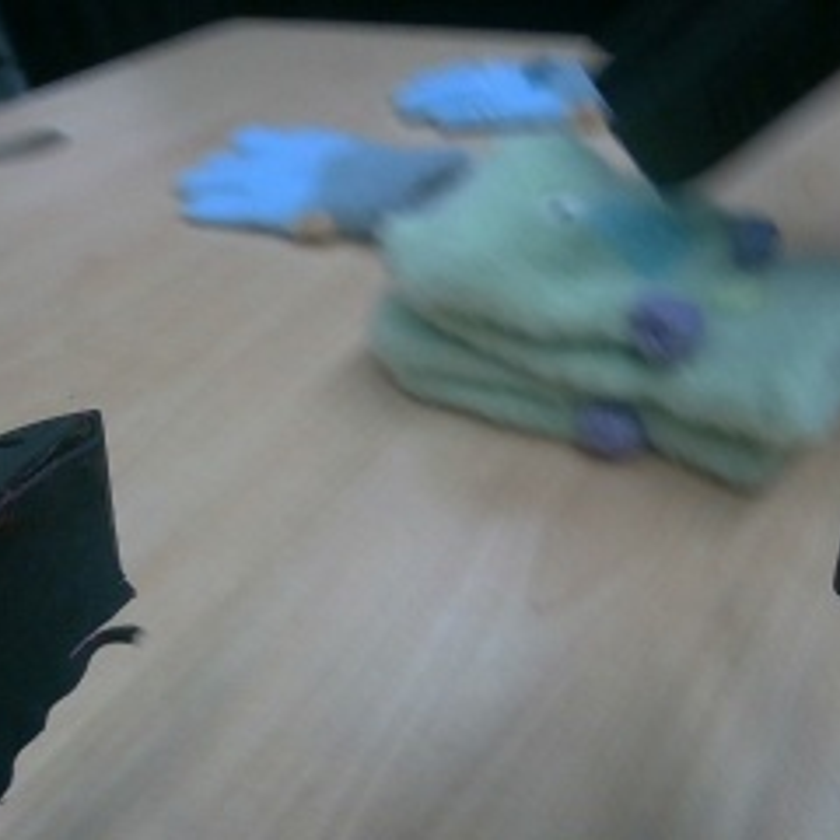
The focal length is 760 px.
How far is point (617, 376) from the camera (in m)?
0.173
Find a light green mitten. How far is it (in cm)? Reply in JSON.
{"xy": [453, 376], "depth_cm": 19.4}
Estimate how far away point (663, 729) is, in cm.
12.9
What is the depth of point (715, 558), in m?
0.155
